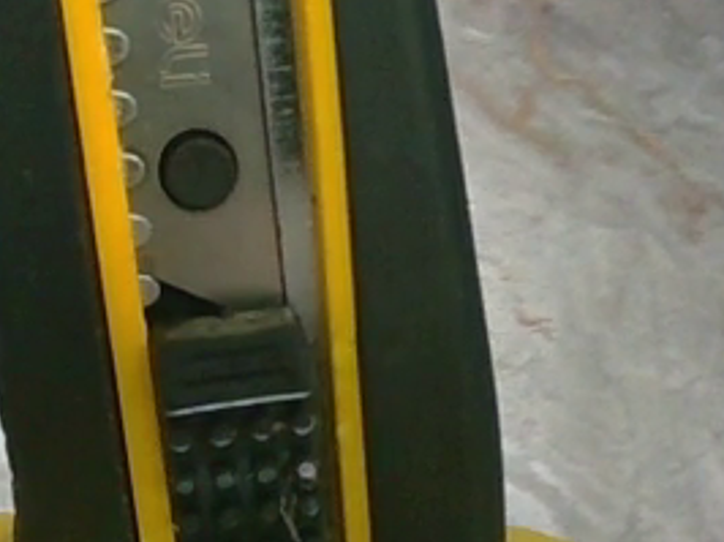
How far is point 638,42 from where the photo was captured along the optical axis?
25.9cm

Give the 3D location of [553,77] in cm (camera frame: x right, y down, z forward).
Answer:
(4.5, -4.6, 25.6)

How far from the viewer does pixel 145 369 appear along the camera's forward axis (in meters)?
0.07

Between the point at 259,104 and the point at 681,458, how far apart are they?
239 millimetres

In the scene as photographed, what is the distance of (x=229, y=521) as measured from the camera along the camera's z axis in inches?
3.06

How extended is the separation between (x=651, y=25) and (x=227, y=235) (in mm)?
205

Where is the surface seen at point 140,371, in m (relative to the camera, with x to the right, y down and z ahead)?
(-0.016, 0.007, 0.074)

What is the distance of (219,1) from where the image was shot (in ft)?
0.24

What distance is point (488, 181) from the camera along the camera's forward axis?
25.9 cm

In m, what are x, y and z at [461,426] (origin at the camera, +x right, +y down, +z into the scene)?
(0.007, 0.011, 0.076)

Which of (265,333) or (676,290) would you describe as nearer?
(265,333)

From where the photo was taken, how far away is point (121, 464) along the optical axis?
0.240 feet

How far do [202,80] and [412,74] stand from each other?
0.01 m

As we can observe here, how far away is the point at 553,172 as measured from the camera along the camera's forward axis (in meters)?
0.26

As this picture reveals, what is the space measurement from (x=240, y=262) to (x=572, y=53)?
19.4 centimetres

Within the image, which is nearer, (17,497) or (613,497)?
(17,497)

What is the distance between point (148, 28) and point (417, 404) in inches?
1.28

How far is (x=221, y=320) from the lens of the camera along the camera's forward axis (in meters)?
0.08

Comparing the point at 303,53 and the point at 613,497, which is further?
the point at 613,497

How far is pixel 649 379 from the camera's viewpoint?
11.13 inches
